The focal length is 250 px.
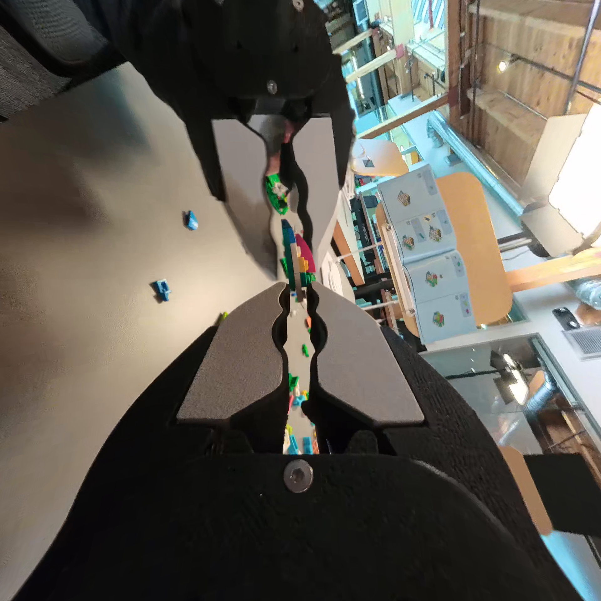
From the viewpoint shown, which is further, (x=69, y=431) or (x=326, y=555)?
(x=69, y=431)

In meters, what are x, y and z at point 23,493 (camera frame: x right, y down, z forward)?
(-0.106, 0.074, 0.096)

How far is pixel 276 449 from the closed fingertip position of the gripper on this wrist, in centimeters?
17.3

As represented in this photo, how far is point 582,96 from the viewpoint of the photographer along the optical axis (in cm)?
297.1

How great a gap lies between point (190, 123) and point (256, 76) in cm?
4.2

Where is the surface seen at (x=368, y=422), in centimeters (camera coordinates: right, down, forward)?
(1.7, 3.0, 6.3)

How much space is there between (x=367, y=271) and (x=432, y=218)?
2.75m

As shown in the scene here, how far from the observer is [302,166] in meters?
0.15

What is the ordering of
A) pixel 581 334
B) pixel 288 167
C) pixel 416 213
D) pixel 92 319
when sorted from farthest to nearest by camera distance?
1. pixel 581 334
2. pixel 416 213
3. pixel 288 167
4. pixel 92 319

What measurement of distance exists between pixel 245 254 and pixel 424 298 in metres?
0.44

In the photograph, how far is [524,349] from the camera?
11.664 feet

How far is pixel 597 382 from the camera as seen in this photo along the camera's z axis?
288.2 cm

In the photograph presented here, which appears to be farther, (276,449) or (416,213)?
(416,213)

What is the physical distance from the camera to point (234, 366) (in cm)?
7.7

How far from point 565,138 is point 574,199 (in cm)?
15.3

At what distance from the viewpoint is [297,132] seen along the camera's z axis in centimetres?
14.4

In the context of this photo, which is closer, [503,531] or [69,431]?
[503,531]

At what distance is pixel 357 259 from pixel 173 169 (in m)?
0.76

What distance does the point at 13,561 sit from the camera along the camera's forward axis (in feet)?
0.29

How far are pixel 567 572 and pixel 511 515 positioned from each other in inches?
165.28

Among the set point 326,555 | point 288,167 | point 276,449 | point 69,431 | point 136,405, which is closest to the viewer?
point 326,555

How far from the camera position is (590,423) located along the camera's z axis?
2786 millimetres

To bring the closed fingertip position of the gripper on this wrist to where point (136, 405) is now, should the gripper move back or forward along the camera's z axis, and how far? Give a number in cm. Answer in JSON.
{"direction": "back", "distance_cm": 7.7}

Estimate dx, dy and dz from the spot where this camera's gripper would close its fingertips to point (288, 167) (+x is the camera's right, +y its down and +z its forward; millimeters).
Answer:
(-8, -72, 12)

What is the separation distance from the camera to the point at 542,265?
2551 mm

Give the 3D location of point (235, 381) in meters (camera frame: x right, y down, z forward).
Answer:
(-0.019, 0.023, 0.072)

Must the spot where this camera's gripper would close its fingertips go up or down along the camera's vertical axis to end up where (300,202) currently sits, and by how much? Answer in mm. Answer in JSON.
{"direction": "up", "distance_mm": 52}
